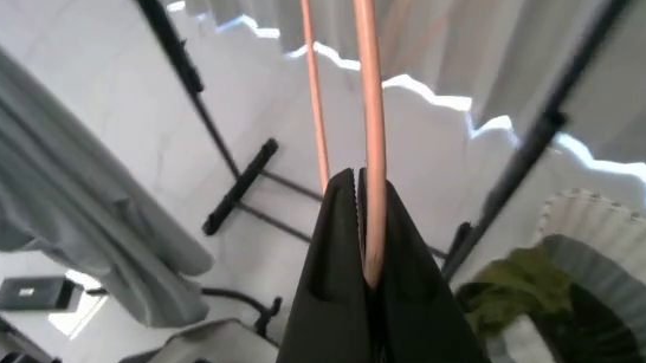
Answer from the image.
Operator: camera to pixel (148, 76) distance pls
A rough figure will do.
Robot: 1.6 meters
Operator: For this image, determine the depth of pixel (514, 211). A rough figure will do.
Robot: 1.2 meters
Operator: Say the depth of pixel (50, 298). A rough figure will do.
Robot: 1.1 meters
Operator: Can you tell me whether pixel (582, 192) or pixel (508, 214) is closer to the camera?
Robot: pixel (582, 192)
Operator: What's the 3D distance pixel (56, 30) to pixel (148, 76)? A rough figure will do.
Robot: 0.7 meters
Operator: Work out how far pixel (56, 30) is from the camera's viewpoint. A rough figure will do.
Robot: 1.9 meters
